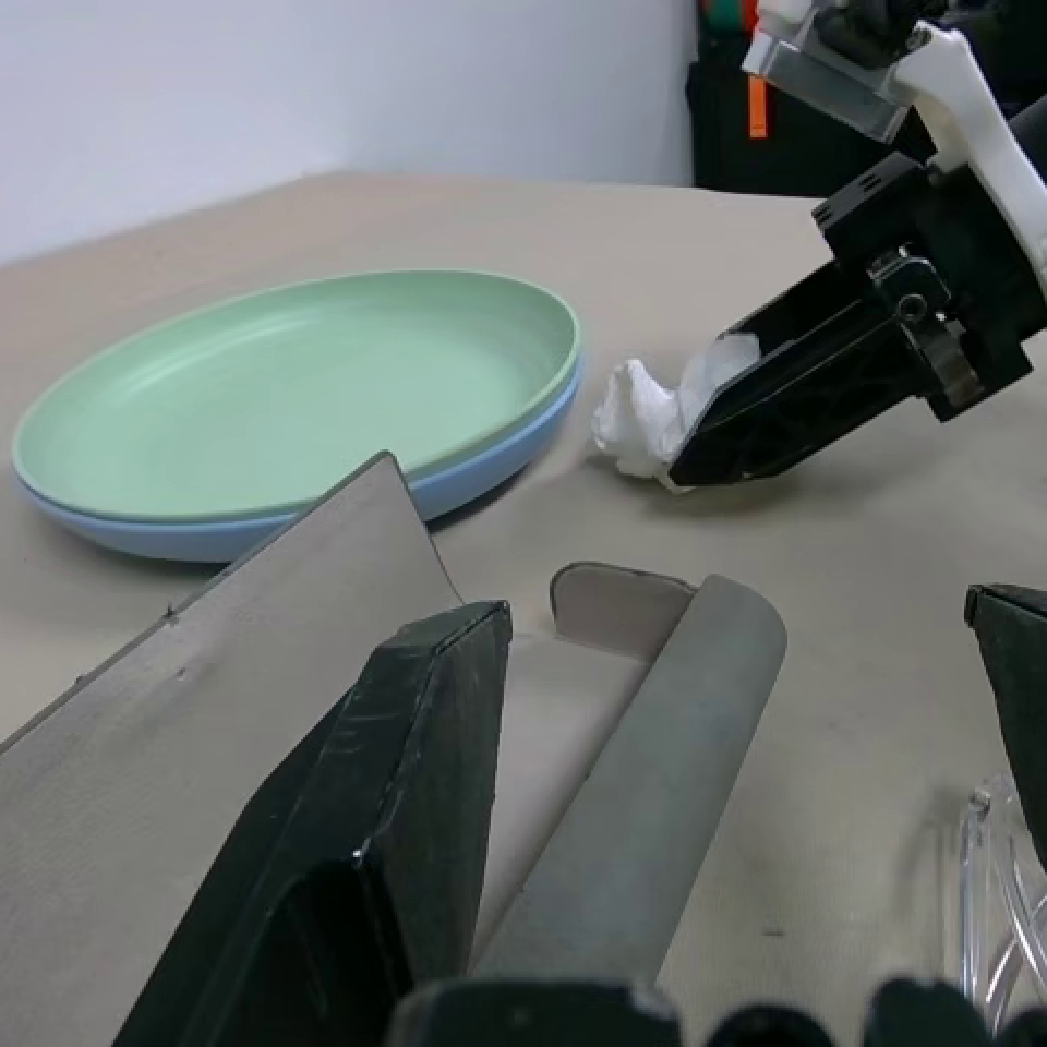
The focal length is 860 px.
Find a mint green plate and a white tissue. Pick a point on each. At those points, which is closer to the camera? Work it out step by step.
Mint green plate: at (230, 413), depth ≈ 32.8 cm
White tissue: at (642, 424), depth ≈ 25.6 cm
Compare the depths: 25.6 < 32.8
Closer: white tissue
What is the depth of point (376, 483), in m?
0.20
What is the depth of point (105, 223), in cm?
63.8
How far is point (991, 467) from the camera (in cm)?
27.0
